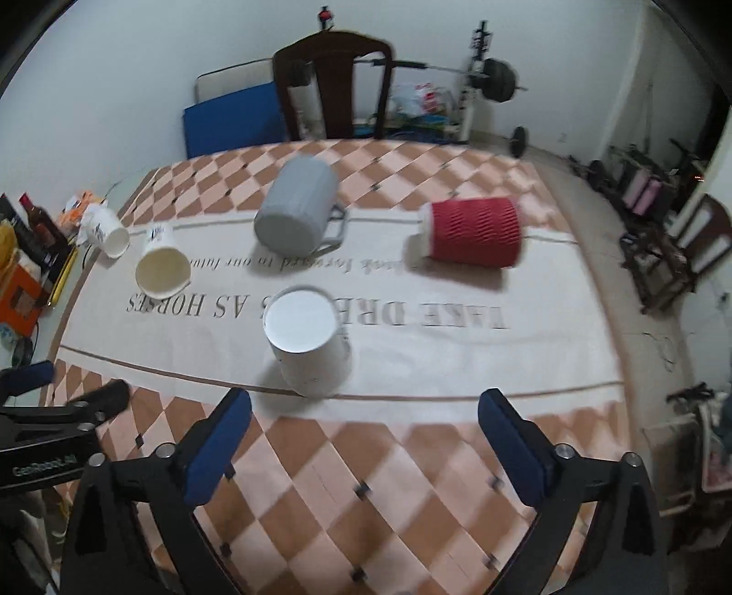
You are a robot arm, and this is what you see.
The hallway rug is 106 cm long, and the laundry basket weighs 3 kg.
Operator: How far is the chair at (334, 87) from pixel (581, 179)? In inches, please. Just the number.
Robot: 90.6
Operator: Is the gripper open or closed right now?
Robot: The gripper is open, with its two fingers spread apart.
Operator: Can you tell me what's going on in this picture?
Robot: A robot gripper reaches over a table with a checked cloth and several cups on it, with chairs and a barbell in the room behind.
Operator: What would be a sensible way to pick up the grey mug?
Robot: Grip it around its body or handle
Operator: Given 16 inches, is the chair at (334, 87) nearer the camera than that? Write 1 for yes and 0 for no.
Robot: 0
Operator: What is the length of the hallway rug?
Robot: 106 cm
